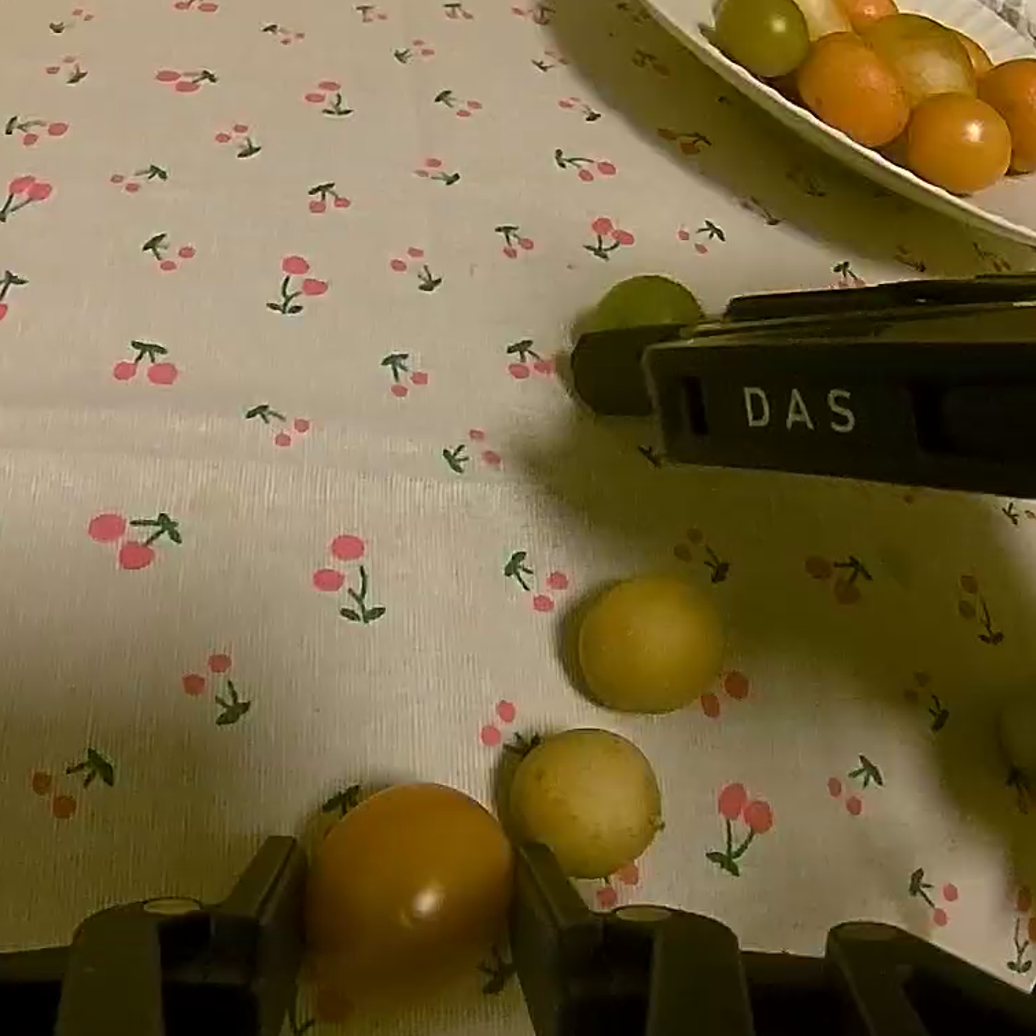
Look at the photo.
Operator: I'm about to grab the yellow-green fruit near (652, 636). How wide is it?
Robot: 2.7 centimetres
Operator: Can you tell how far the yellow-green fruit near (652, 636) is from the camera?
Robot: 17.8 centimetres
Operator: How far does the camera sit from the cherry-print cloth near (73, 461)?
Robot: 19.3 centimetres
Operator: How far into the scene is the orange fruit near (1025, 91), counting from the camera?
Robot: 25.5 centimetres
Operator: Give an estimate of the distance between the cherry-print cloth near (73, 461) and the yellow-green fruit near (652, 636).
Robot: 11.5 centimetres
